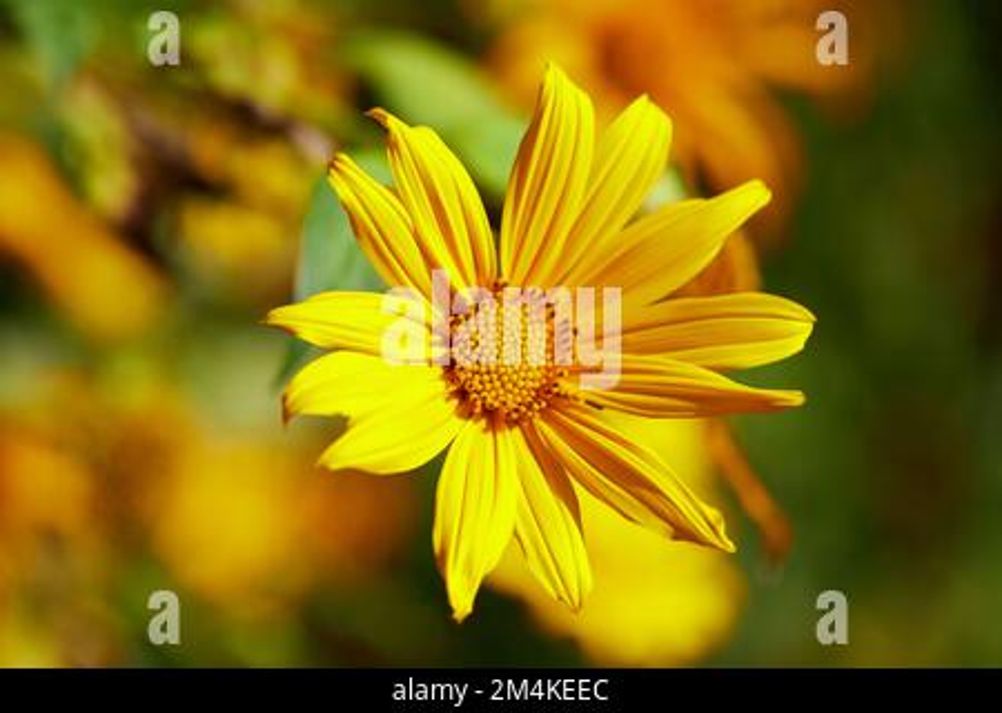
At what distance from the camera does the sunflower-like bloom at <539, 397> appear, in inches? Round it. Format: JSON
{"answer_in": 18}
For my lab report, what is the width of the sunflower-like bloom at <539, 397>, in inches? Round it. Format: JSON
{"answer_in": 4}
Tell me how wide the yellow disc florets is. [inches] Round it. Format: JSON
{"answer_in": 1}
